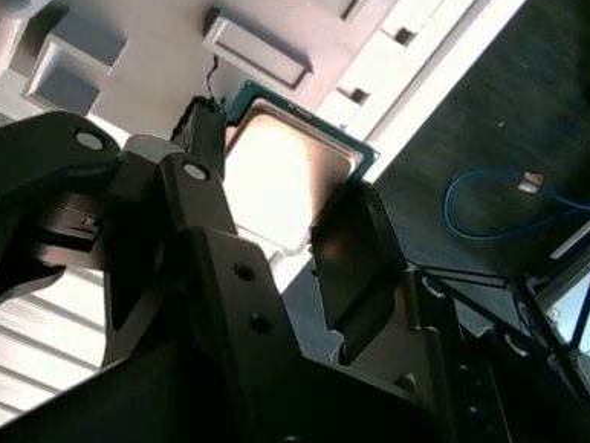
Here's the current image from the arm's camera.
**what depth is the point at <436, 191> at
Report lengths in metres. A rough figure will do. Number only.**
1.41

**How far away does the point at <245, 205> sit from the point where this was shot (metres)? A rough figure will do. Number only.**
0.15

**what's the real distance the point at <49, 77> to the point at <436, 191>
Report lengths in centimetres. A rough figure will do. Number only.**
119

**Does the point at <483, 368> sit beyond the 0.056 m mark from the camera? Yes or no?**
yes

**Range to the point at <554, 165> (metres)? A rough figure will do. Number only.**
1.38

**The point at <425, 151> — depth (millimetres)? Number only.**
1349

